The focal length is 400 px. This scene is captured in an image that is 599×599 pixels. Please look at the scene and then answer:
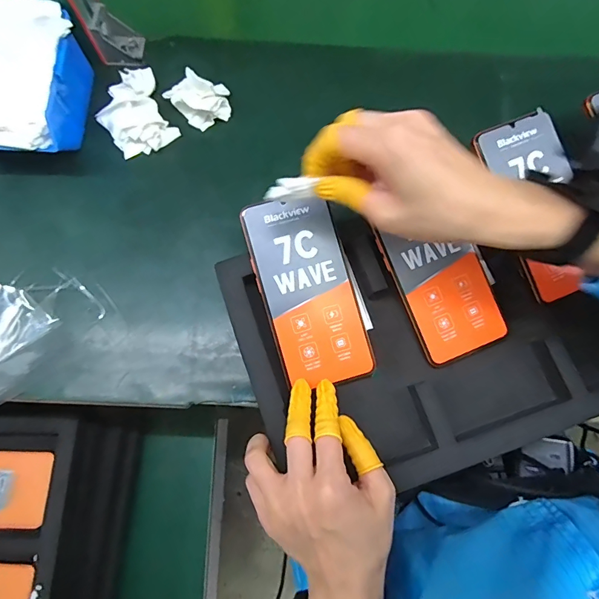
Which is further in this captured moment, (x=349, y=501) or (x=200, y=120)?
(x=200, y=120)

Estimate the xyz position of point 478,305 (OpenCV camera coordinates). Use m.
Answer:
(0.153, 0.005, 0.342)

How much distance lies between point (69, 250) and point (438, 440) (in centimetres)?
36.5

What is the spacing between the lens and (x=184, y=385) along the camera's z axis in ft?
1.131

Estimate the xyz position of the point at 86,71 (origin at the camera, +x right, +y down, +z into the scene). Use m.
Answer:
(-0.218, -0.233, 0.411)

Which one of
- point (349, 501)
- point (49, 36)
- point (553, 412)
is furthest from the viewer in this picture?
point (49, 36)

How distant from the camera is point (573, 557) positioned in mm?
216

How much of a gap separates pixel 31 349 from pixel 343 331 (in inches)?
10.81

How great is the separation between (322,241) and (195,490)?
391 millimetres

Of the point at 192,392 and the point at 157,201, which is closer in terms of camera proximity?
the point at 192,392

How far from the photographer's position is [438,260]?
34.1 centimetres

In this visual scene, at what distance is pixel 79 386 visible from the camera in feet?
1.138

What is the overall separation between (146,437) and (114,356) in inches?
9.60

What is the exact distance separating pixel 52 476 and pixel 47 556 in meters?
0.075

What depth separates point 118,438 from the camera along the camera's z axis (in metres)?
0.506

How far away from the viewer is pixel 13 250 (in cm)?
37.4

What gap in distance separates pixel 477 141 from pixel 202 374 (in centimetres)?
31.5

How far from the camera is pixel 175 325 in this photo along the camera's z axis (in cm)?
36.3

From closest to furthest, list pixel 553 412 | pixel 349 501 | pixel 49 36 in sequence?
pixel 349 501, pixel 553 412, pixel 49 36

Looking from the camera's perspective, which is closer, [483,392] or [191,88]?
[483,392]

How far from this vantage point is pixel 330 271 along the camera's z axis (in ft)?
1.105

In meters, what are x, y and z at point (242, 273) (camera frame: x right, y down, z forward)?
(-0.048, -0.022, 0.341)

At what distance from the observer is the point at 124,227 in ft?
1.278
